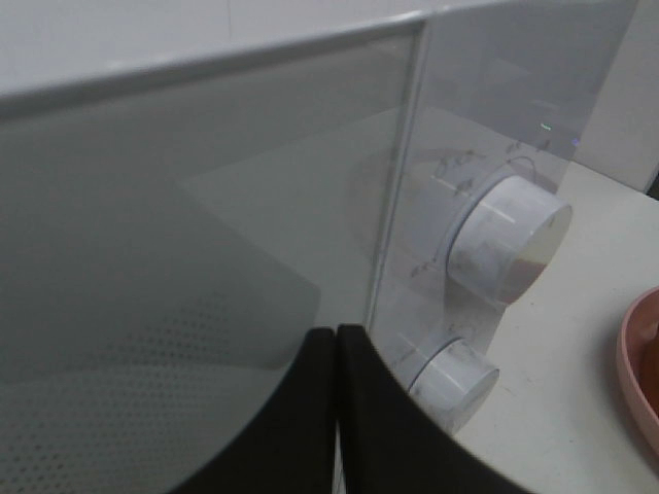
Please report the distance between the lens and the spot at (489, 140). 5.4in.
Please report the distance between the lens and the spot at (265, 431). 3.0in.
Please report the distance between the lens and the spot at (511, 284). 5.7in.
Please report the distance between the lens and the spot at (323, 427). 3.1in.
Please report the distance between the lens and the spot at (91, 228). 2.8in.
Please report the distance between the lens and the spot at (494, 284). 5.6in.
